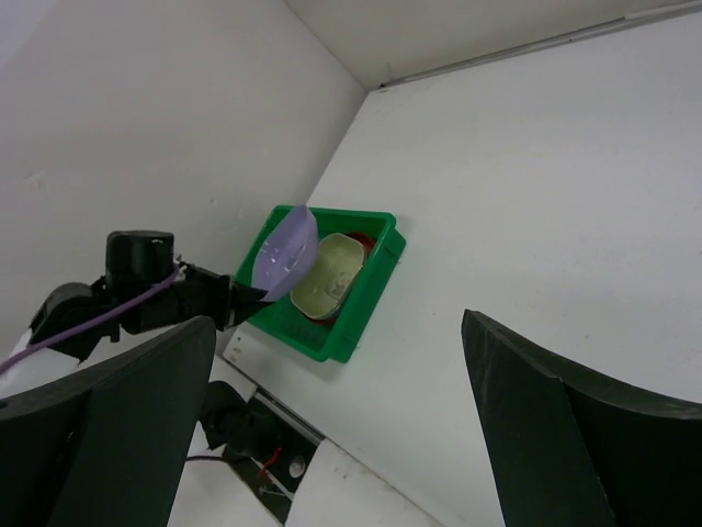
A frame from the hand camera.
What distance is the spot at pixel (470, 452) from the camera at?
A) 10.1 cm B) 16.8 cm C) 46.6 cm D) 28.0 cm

C)

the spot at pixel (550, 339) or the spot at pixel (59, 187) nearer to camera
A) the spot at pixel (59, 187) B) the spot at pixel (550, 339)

B)

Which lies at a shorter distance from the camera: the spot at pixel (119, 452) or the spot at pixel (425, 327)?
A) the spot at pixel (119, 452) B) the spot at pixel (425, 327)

A)

